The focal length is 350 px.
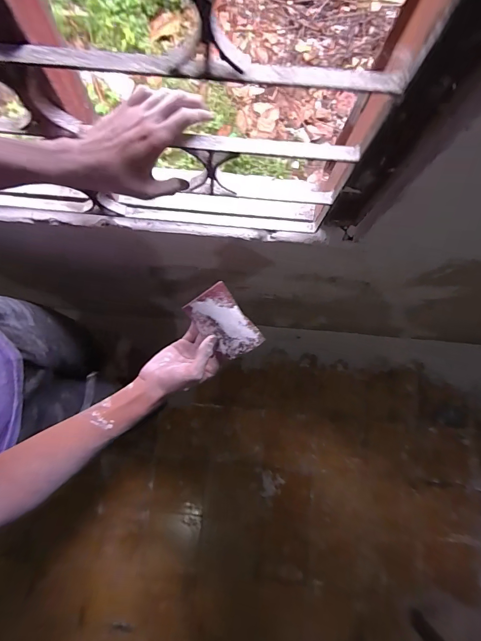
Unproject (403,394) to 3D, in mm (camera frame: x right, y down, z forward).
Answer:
(639, 292, 1412)

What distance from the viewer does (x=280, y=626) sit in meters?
1.261

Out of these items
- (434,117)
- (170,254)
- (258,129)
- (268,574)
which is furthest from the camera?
(258,129)

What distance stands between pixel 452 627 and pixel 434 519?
0.321 m

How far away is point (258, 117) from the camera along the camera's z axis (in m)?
1.761

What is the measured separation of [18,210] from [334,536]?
4.610 ft

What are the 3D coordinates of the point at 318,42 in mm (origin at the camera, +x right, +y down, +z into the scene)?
(387, -1397, 1801)

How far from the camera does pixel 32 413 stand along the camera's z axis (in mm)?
533

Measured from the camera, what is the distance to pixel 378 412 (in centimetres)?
137.4

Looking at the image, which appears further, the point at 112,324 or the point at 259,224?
the point at 112,324

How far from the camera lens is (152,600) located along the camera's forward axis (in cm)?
126.2

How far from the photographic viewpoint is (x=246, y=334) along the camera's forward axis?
47.6 cm

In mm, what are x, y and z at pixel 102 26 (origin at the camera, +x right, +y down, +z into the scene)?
(-661, -1403, 1660)

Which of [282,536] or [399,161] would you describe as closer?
[399,161]

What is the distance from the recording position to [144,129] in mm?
380

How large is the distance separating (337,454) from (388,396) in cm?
30.0

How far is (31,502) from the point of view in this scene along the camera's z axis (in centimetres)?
38.3

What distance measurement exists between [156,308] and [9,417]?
0.836 meters

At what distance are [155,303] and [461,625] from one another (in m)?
1.523

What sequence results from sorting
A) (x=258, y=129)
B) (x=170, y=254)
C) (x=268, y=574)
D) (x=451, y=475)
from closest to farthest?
(x=170, y=254)
(x=268, y=574)
(x=451, y=475)
(x=258, y=129)

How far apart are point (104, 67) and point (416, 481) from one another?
1548 mm

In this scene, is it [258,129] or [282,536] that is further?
[258,129]

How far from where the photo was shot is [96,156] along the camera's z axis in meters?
0.373
